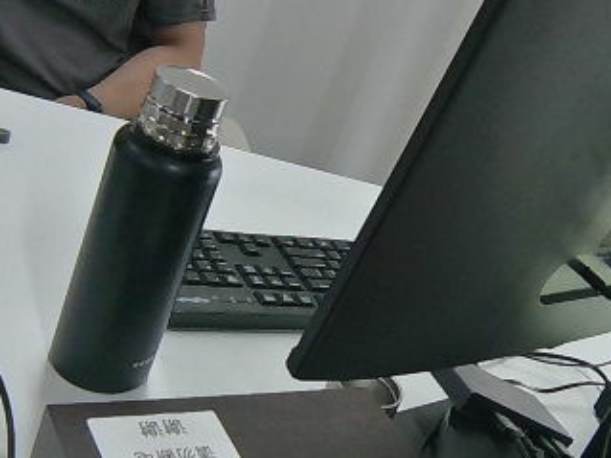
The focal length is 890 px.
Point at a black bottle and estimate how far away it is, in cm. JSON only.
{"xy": [163, 169], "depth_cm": 54.3}
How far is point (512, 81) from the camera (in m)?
0.42
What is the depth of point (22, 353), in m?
0.62
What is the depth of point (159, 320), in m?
0.61
